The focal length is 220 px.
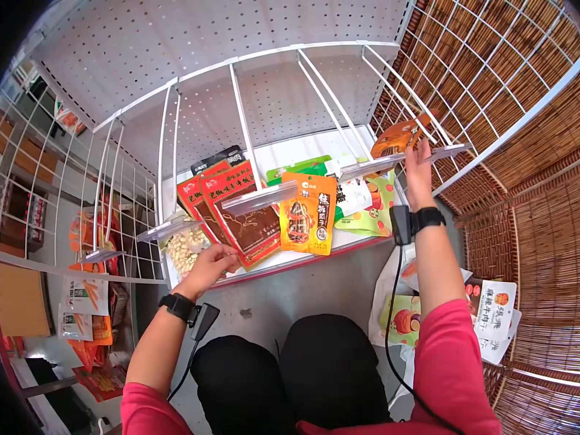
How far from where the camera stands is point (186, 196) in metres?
0.504

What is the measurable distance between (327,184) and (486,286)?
55.4 centimetres

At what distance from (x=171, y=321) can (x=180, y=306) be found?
1.29 inches

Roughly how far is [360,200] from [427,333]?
1.185 feet

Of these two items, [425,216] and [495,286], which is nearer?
[425,216]

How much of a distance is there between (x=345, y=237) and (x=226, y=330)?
0.512 m

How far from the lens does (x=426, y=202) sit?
336 millimetres

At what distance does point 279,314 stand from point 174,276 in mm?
346

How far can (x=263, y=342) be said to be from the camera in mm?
649

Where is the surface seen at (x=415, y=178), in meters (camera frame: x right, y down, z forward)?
(0.220, -0.071, 0.345)

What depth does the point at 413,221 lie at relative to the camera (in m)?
0.341

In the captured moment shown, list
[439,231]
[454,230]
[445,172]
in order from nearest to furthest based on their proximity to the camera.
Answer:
[439,231] → [445,172] → [454,230]

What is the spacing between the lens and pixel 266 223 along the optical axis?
1.775 feet

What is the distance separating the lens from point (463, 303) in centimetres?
22.0

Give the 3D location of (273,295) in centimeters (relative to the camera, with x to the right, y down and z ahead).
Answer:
(-5.6, 24.9, 68.0)

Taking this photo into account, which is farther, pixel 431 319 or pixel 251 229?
pixel 251 229

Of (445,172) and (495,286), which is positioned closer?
(495,286)

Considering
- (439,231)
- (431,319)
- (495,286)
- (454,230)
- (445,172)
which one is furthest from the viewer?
(454,230)

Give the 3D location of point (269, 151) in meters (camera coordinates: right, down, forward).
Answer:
(-0.060, -0.190, 0.627)

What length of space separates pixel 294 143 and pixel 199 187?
0.299m

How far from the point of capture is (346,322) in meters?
0.363

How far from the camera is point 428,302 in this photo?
0.272m

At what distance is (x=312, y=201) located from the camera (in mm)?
529
